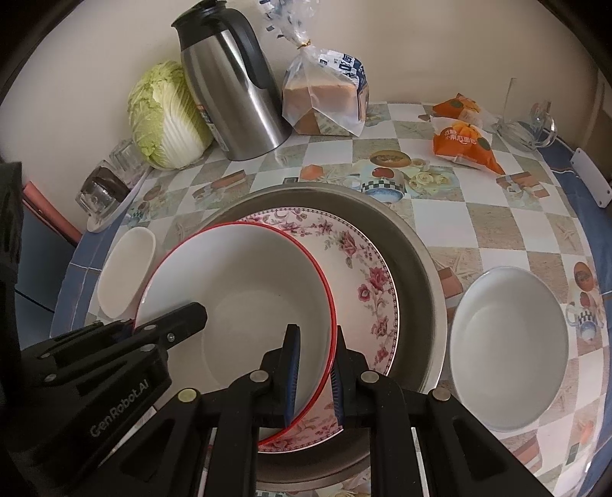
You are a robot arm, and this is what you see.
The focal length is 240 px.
**Question:** What's the distance from my viewpoint to point x=442, y=225? Round it.
**Answer:** 8 inches from the camera.

**Question:** What's the distance from my viewpoint to point x=466, y=176? Round it.
**Answer:** 9 inches from the camera.

**Question:** What's the distance from my viewpoint to point x=194, y=128? Round it.
**Answer:** 12 inches from the camera.

